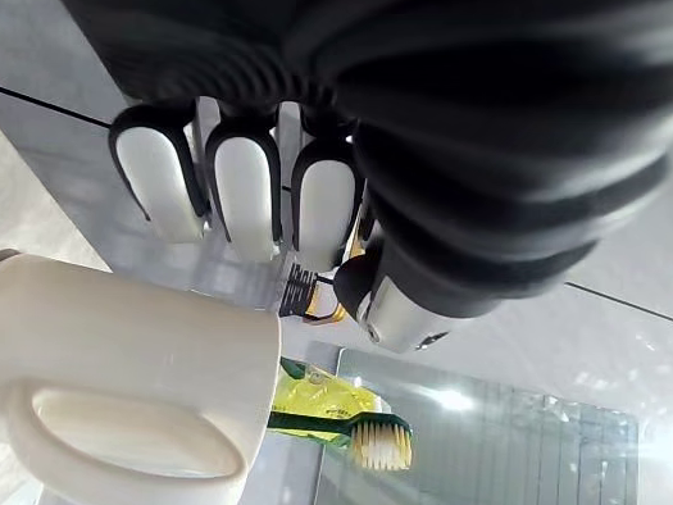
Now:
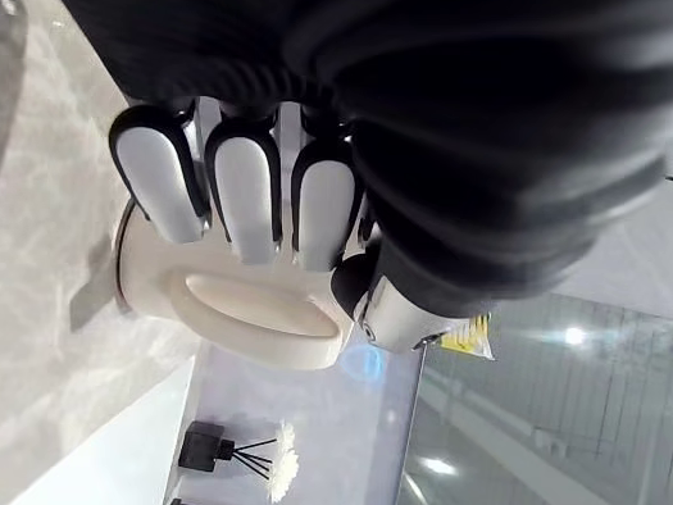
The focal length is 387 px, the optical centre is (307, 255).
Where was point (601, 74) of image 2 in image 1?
on the gripper
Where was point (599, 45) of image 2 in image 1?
on the gripper
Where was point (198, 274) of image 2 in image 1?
[52, 389]
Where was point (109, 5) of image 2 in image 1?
on the gripper
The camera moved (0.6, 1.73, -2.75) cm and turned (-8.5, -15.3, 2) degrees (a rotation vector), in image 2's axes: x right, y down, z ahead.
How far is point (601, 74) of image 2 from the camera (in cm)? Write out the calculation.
Match in image 1: it moves with the camera, so can't triangulate
Depth by eye ~ 4.7 cm
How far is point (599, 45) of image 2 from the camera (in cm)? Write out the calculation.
Match in image 1: it moves with the camera, so can't triangulate
Depth by eye ~ 4.5 cm
